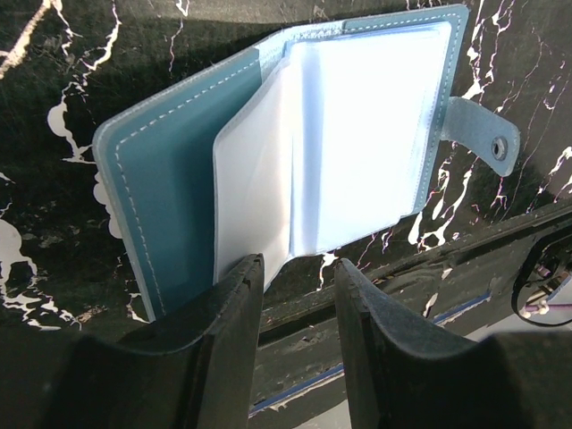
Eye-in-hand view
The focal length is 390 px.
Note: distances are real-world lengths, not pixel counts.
The distance of pixel (533, 239) from pixel (298, 138) is about 0.305 m.
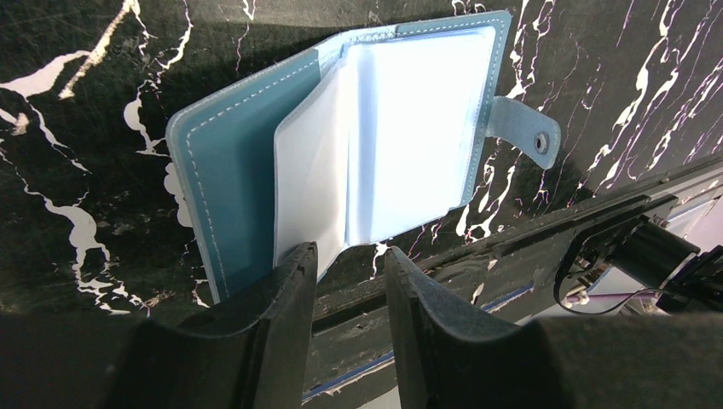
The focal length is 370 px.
The distance of pixel (358, 356) from pixel (250, 180) is about 0.194 m.
